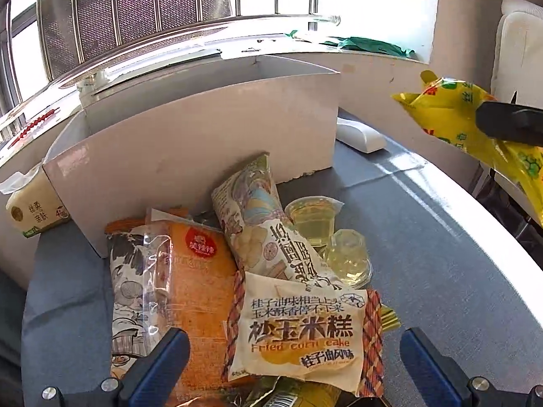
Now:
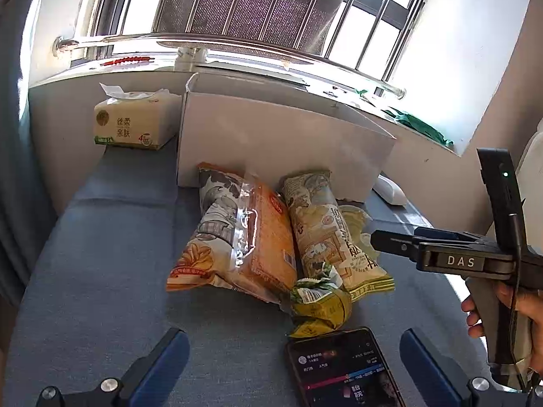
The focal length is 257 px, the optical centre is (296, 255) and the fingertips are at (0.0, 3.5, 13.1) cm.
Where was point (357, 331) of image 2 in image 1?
[359, 401]
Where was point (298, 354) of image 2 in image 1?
out of view
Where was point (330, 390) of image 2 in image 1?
out of view
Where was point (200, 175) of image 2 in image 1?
[108, 243]
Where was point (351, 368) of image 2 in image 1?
out of view
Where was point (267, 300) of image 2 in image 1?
out of view
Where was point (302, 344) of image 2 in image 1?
out of view
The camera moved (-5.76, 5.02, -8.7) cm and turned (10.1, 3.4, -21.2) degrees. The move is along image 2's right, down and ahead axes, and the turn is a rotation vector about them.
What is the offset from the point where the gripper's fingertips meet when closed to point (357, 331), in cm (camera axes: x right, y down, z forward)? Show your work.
Match in image 1: (359, 401)
Lens distortion: too large to triangulate
Depth ≈ 20.0 cm
Right of the camera ≈ 5.0 cm
Down from the camera ≈ 6.2 cm
Offset = (right, down, depth) - fingertips = (5.0, 6.2, 20.0) - (0.0, 3.5, 13.1) = (5.0, 2.7, 6.9) cm
Between the fingers? no
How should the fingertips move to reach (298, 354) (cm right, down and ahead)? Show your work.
Match in image 1: out of view, so can't triangulate
Depth ≈ 17.2 cm
Right of the camera ≈ 0.1 cm
Down from the camera ≈ 6.9 cm
Offset = (right, down, depth) - fingertips = (0.1, 6.9, 17.2) - (0.0, 3.5, 13.1) = (0.1, 3.4, 4.1) cm
Between the fingers? no
